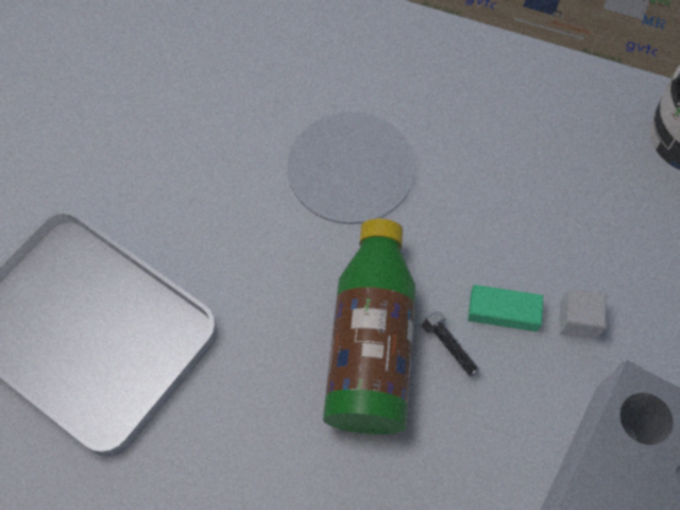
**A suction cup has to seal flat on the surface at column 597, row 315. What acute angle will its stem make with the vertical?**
0°.

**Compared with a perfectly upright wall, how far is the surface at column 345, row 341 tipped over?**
51°.

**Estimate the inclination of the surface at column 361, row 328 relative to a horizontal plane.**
16°.

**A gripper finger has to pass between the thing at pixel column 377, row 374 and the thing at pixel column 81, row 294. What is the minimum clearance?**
8.1 cm.

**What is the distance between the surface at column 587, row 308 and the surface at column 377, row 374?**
15.5 cm.

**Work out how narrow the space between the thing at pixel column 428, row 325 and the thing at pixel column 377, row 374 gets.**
1.1 cm.

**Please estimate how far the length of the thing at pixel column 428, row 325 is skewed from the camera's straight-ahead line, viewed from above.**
35°.

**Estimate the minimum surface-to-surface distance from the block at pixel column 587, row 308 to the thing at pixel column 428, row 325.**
6.4 cm.

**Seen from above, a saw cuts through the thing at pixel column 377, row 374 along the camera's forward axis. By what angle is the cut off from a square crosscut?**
84°.

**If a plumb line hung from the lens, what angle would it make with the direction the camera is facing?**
25°.

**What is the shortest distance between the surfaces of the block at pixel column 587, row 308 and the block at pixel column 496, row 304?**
1.5 cm.

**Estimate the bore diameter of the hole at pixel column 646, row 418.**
3.1 cm.

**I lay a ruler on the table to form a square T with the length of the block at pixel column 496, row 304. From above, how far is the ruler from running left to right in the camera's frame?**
80°.

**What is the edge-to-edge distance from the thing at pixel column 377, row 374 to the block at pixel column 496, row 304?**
4.0 cm.

